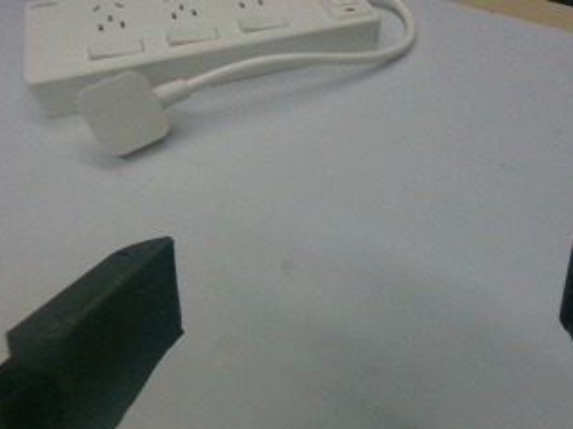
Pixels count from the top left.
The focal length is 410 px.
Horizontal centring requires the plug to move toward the right.
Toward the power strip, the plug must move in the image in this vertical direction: up.
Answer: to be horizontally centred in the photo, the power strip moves right.
